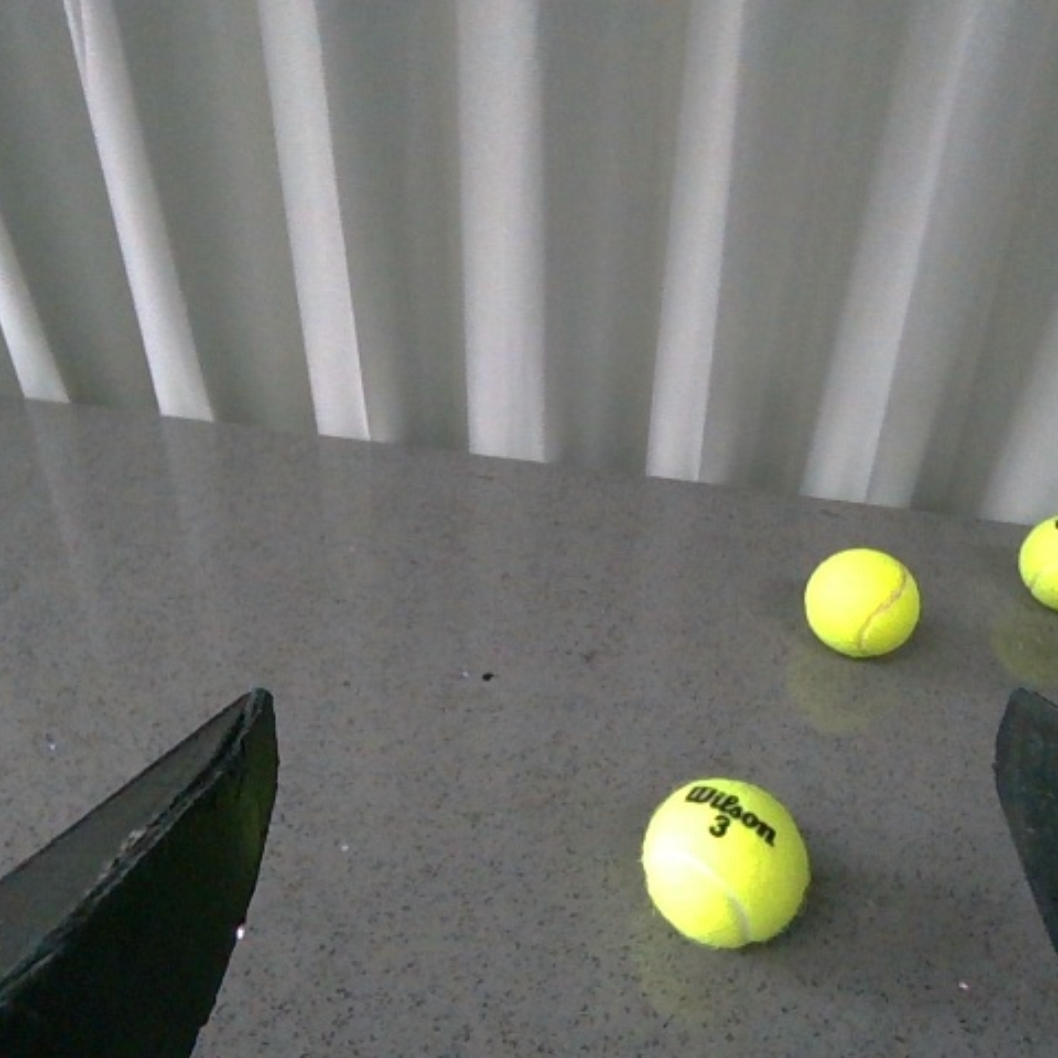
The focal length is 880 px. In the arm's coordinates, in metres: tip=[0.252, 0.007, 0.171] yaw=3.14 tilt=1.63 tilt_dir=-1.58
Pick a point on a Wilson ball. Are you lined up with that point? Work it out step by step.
Wilson ball: at (721, 847)
Going straight down, the gripper lands: below the image
Gap right in the image ≈ 0.068 m
Gap up in the image ≈ 0.181 m
Image right, in the arm's axes = (cos(yaw), sin(yaw)) = (cos(3.14), sin(3.14)) = (-1.000, 0.002)
Image up, in the arm's axes = (-sin(yaw), cos(yaw)) = (-0.002, -1.000)
Move = gap right · image right + gap up · image up = 0.068 · (-1.000, 0.002) + 0.181 · (-0.002, -1.000) = (-0.068, -0.181) m
New position = tip + move = (0.252, 0.007) + (-0.068, -0.181) = (0.184, -0.174) m
Distance to move = √((-0.068)² + (-0.181)²) = 0.193 m
Lined up (within 0.02 m)? 0.193 ≥ 0.02, so no
